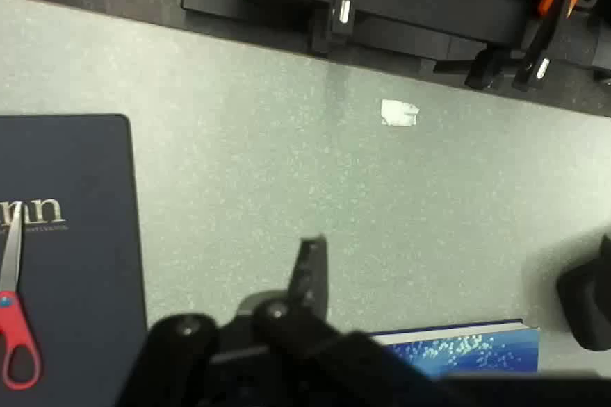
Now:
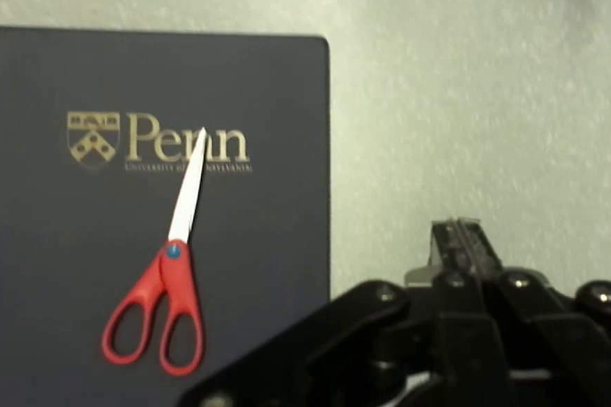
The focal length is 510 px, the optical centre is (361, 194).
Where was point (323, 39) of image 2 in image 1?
[123, 117]
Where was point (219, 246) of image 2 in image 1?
[46, 291]
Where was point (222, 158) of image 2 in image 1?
[39, 220]
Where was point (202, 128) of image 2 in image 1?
[18, 201]
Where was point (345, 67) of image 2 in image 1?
[145, 137]
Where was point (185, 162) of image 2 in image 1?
[5, 227]
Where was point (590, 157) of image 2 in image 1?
[341, 202]
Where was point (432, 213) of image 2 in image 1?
[225, 248]
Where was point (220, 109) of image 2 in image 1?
[33, 180]
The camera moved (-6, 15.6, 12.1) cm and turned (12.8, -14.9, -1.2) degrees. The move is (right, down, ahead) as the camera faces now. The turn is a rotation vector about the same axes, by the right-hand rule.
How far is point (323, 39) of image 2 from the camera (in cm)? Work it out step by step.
Match in image 1: (123, 117)
Lens distortion: small
Without the rotation = (123, 117) rotated by (-12.8, 14.9, 1.2) degrees = (272, 231)
Disparity in y = 231 − 39 = 192 px
Pixels from centre = 231 − 194 = 37 px
Depth = (focal length × move down − pixels from centre × move ahead) / disparity = (510 × 15.6 − 37 × 12.1) / 192 = (7956 − 447.7) / 192 = 7508.3 / 192 = 39.1 cm
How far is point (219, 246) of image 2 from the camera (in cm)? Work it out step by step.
Match in image 1: (46, 291)
Lens distortion: small
Without the rotation = (46, 291) rotated by (-12.8, 14.9, 1.2) degrees = (191, 392)
Disparity in y = 392 − 246 = 146 px
Pixels from centre = 392 − 194 = 198 px
Depth = (focal length × move down − pixels from centre × move ahead) / disparity = (510 × 15.6 − 198 × 12.1) / 146 = (7956 − 2395.8) / 146 = 5560.2 / 146 = 38.1 cm
